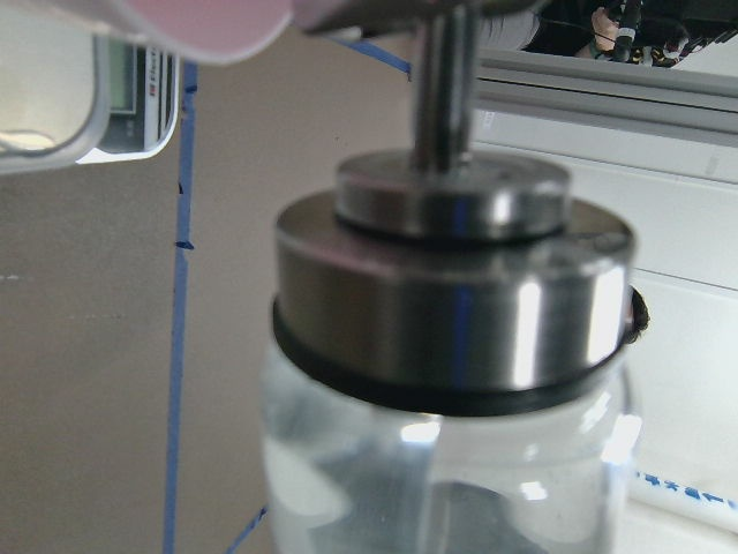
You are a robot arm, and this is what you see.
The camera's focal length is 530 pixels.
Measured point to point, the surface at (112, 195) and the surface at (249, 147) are 10.6 cm apart.
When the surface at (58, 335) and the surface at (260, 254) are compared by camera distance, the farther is the surface at (260, 254).
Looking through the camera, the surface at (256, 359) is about 39.2 cm away.
